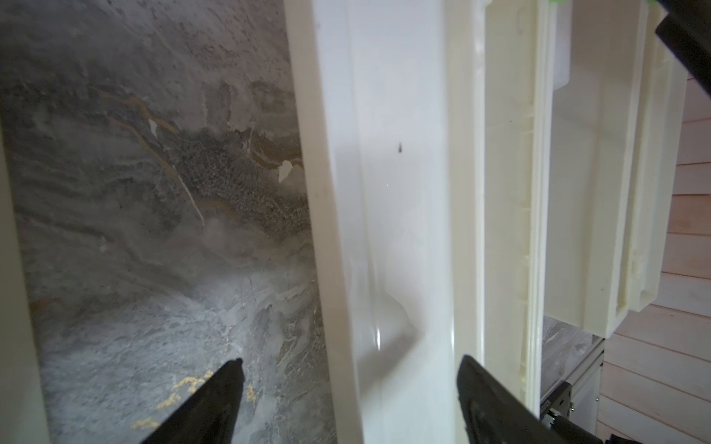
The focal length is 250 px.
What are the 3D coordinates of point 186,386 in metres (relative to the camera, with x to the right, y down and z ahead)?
(-0.085, 0.078, 0.129)

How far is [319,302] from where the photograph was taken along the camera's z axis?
165 mm

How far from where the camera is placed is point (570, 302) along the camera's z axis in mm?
288

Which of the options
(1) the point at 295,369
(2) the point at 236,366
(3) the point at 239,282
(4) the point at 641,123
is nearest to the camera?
(2) the point at 236,366

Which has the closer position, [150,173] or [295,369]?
[150,173]

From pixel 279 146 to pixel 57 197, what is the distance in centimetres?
9.4

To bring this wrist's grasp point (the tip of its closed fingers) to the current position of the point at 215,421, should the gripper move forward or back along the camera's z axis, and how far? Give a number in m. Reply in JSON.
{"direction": "back", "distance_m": 0.021}

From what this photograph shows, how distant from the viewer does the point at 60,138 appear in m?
0.099

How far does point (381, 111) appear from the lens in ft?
0.404

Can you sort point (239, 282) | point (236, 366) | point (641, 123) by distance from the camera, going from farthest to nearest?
1. point (641, 123)
2. point (239, 282)
3. point (236, 366)

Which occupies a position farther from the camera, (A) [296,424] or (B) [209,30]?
(A) [296,424]

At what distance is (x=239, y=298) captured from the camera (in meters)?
0.139

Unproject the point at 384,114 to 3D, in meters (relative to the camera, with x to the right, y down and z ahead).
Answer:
(0.018, -0.052, 0.123)

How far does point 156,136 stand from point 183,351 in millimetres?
99

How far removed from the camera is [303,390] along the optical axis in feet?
0.542

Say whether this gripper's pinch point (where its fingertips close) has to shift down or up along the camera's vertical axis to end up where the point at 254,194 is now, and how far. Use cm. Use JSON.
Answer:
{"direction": "up", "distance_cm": 6.8}

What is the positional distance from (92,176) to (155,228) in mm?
29

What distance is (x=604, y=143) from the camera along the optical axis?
244 mm

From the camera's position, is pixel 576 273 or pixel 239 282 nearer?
pixel 239 282

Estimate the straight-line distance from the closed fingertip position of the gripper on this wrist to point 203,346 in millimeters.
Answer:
86

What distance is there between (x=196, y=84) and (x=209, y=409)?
12.8 centimetres

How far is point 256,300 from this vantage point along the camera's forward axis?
14.4 cm

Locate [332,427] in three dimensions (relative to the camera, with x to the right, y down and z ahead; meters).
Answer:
(-0.012, 0.137, 0.181)

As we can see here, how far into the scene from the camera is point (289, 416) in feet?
0.530

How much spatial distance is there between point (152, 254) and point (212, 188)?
39mm

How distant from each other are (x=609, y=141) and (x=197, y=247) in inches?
14.16

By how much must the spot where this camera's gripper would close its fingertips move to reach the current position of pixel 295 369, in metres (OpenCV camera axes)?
(-0.035, 0.035, 0.066)
